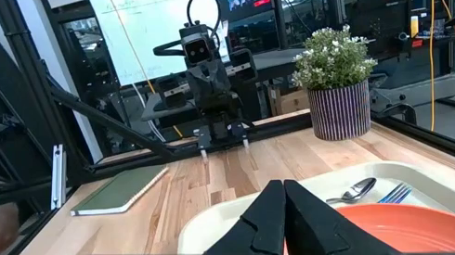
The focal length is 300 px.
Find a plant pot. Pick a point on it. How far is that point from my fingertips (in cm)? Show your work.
Where the fingertips would meet: at (285, 191), depth ~ 10.9 cm
Plant pot: at (339, 106), depth ~ 66.3 cm
Ahead = object depth - fingertip depth = 66.3 - 10.9 = 55.4 cm
Right of the fingertips ~ 17.3 cm
Down from the fingertips ~ -9.4 cm
Distance = sqrt(ahead**2 + right**2 + down**2) = sqrt(55.4**2 + 17.3**2 + (-9.4)**2) = 58.8 cm
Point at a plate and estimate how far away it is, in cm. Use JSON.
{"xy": [417, 229], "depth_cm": 36.0}
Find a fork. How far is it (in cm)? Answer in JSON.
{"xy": [405, 189], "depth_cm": 44.8}
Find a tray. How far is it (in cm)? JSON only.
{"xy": [448, 194], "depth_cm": 39.4}
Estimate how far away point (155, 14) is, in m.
3.71
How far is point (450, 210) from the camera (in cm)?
38.5
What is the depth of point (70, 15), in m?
3.85
